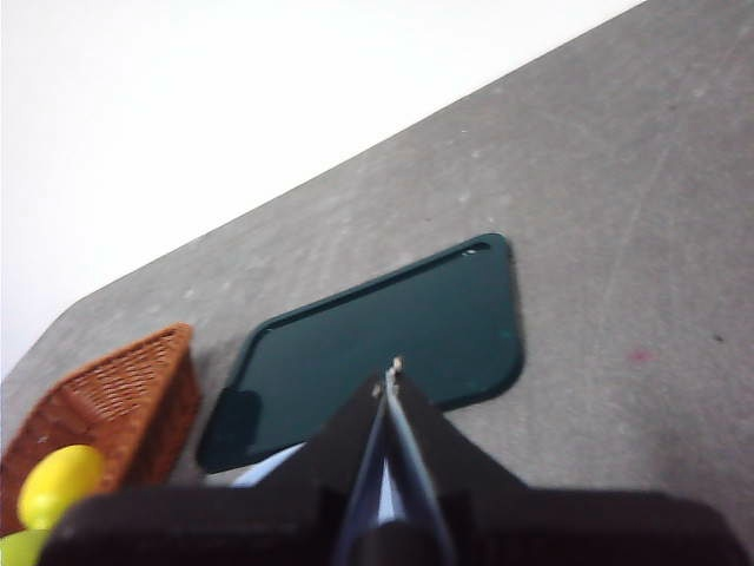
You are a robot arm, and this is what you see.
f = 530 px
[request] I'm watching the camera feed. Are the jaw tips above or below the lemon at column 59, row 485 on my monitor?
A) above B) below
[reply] A
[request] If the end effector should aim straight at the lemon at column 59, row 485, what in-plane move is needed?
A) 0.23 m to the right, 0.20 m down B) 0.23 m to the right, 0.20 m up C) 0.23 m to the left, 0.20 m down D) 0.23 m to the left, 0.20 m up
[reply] C
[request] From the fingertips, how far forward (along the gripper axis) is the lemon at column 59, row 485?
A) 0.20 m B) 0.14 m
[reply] A
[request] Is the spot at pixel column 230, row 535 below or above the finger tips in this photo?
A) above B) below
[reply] B
